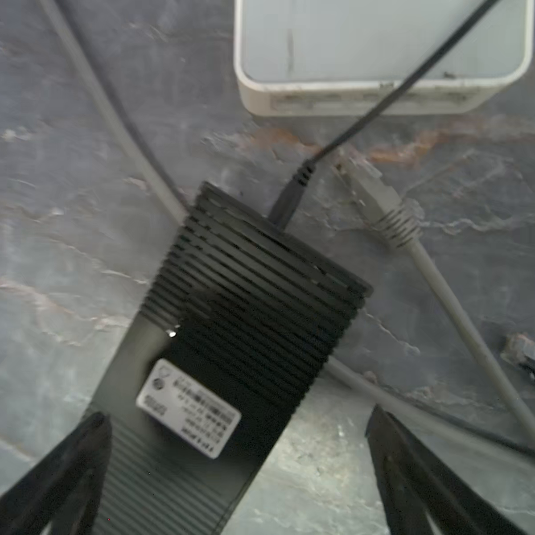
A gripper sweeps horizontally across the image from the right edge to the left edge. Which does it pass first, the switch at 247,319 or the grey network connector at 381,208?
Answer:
The grey network connector
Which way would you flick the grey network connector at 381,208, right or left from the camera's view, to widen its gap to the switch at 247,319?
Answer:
Right
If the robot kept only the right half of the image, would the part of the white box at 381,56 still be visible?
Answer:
Yes
